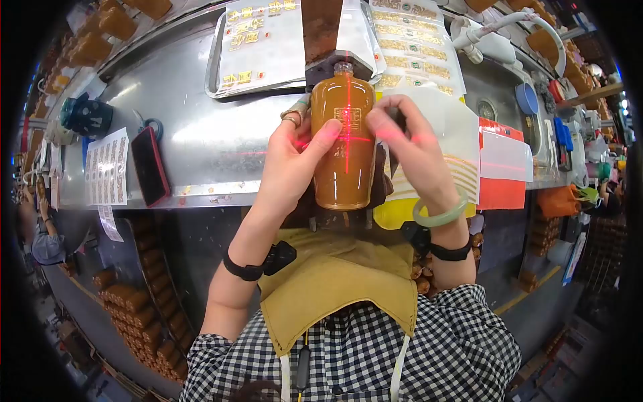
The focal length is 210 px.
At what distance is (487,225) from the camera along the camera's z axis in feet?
3.416

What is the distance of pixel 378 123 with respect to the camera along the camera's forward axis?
189mm

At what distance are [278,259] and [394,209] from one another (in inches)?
8.53

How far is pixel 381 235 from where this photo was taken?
18.51 inches

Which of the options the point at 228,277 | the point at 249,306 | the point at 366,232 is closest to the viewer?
the point at 228,277

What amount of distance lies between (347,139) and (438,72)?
0.323 m

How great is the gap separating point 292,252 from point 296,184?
0.465 feet

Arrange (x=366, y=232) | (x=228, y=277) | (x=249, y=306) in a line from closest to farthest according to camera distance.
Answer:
1. (x=228, y=277)
2. (x=249, y=306)
3. (x=366, y=232)

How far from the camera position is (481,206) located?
14.79 inches

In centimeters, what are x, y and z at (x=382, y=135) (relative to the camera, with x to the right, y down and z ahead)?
(5.2, -5.7, 18.9)

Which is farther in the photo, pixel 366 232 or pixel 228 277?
pixel 366 232

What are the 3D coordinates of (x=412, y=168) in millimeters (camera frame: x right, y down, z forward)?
(82, -25, 187)

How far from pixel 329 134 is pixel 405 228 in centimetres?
18.7

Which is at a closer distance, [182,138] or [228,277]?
[228,277]

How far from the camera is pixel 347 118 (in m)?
0.218

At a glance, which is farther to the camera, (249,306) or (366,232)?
(366,232)

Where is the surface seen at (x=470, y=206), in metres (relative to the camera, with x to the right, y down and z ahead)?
(0.303, 0.025, 0.364)

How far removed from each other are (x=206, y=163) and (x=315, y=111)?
0.244 meters

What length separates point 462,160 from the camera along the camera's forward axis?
14.00 inches

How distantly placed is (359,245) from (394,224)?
0.275ft

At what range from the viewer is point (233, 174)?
1.134 ft

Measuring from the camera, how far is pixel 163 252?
951 mm

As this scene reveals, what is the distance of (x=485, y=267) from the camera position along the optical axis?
1067 mm
